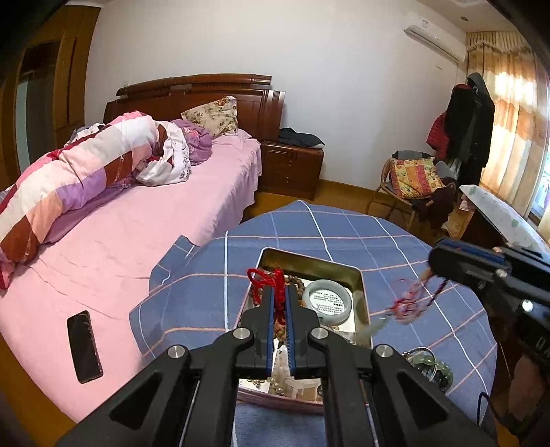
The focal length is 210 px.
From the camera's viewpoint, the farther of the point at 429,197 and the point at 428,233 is the point at 428,233.
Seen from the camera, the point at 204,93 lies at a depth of 1.5m.
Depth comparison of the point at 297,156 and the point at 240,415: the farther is the point at 297,156.
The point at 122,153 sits 0.6m from the camera.
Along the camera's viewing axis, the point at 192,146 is 1.0m out.
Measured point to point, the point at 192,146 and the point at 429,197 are 1.6m apart.
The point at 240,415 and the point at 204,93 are 2.1m apart.
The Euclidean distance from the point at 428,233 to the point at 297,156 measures 1.5m.
